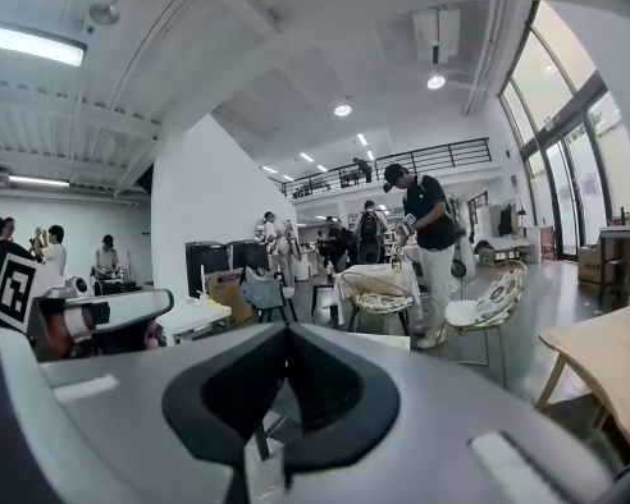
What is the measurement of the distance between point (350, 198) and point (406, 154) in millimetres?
2418

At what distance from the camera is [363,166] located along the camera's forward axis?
642.0 cm

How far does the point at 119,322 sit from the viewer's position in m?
0.109

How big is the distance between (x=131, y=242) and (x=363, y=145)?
8.455 meters

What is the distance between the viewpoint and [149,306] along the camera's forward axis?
0.445ft

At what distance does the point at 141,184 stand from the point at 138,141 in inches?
53.39

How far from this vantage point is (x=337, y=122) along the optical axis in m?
6.140

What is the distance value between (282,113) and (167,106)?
536.0 centimetres

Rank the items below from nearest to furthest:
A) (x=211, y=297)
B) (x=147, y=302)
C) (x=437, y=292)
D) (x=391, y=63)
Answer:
(x=147, y=302) → (x=437, y=292) → (x=211, y=297) → (x=391, y=63)

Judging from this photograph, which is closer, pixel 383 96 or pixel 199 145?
pixel 199 145

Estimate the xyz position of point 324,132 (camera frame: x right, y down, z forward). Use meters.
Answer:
(0.463, -4.520, 6.532)

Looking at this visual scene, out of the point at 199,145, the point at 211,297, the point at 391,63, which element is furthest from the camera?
the point at 391,63

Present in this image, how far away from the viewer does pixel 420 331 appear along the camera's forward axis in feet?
5.695

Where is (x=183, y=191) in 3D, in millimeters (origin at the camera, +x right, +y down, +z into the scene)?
(-1456, -660, 1778)

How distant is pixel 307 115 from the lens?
585.2 cm

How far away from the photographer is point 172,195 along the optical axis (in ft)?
5.465

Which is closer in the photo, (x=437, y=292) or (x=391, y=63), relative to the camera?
(x=437, y=292)

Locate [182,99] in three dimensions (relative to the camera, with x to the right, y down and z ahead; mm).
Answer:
(-1345, -1577, 1342)

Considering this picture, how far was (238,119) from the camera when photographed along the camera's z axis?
18.374ft

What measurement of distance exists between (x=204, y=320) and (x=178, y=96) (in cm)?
218.0

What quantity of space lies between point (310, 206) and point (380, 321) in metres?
5.640

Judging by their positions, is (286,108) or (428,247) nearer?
(428,247)

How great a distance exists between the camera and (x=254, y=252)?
9.706 ft
